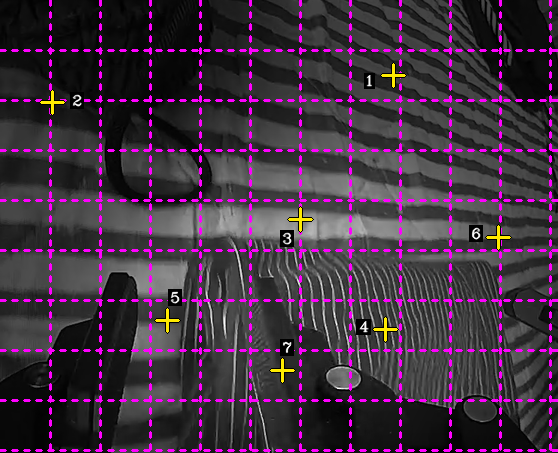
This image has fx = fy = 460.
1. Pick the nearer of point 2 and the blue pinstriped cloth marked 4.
point 2
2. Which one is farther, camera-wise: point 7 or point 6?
point 6
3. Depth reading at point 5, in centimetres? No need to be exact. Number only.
14
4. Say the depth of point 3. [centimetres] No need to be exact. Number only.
18
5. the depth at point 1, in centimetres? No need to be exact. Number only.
27
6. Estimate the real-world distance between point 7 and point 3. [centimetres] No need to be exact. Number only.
10
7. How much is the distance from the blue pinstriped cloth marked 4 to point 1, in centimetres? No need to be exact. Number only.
16
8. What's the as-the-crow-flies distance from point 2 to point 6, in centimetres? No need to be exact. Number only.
31
